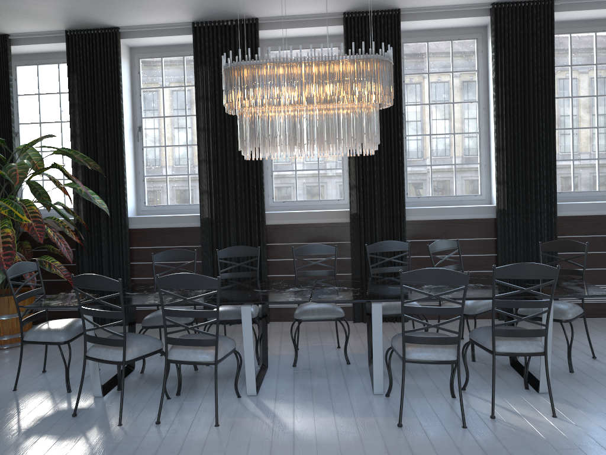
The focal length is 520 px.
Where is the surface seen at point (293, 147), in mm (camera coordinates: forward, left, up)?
(3777, 66, 422)

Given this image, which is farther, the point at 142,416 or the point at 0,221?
the point at 0,221

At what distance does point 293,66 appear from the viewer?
3697mm

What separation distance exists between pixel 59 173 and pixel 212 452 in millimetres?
4569

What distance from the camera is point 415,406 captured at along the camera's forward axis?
3.42m

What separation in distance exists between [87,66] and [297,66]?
3.21 metres

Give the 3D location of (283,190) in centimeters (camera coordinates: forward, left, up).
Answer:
(611, 23, 19)

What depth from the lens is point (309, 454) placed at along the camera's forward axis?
2.85 meters

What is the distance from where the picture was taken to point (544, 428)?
305 centimetres

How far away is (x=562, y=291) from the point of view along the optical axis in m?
3.52

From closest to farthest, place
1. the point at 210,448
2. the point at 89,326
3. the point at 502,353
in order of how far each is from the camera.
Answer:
1. the point at 210,448
2. the point at 502,353
3. the point at 89,326

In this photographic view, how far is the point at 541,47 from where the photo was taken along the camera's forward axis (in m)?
5.39

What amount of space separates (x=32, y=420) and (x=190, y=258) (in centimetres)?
175

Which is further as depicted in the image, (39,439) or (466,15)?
(466,15)

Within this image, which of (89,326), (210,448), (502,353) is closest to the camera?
(210,448)

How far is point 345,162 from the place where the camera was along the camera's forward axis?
600 centimetres

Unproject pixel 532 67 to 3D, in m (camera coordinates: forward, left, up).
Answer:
(5.42, -2.37, 1.44)

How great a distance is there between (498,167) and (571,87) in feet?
4.32

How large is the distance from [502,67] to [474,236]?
5.81ft

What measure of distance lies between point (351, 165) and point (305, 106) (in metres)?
1.94

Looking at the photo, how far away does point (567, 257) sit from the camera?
5503mm

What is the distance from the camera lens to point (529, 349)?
10.6 feet

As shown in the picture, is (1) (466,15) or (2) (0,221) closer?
(2) (0,221)
